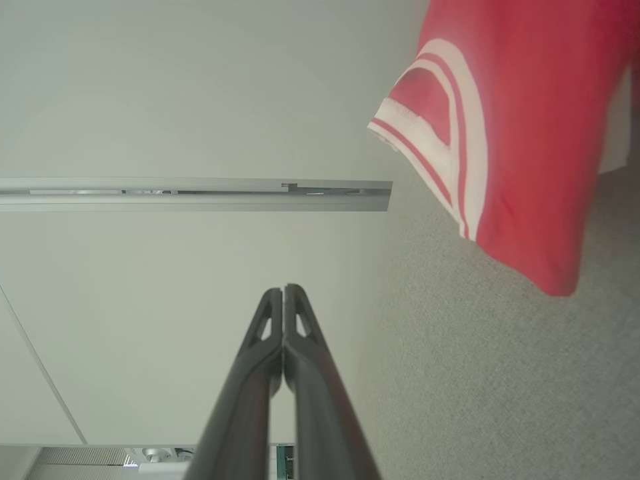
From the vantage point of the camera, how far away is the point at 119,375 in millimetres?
895

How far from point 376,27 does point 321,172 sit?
270mm

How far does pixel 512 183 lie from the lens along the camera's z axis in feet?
0.499

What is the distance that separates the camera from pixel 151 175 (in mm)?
687

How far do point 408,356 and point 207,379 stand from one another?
2.668 ft

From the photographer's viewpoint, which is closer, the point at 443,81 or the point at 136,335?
the point at 443,81

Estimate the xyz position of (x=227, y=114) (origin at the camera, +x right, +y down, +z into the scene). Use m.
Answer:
(-0.185, -0.250, 0.658)

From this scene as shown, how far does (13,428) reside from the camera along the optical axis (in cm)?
89.8

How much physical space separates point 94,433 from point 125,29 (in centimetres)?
120.6

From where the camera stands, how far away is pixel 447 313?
0.266 metres

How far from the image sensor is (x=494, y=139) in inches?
6.34

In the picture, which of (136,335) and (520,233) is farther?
(136,335)

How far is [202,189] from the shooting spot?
0.714 meters

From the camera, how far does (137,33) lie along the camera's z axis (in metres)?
0.581

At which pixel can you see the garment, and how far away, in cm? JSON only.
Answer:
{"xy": [527, 133], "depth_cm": 14.3}

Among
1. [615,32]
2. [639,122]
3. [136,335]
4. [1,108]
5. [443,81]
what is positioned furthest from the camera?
[136,335]

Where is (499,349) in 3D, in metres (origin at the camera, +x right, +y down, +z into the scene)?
(0.109, 0.067, 0.209)

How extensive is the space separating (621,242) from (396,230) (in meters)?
0.242
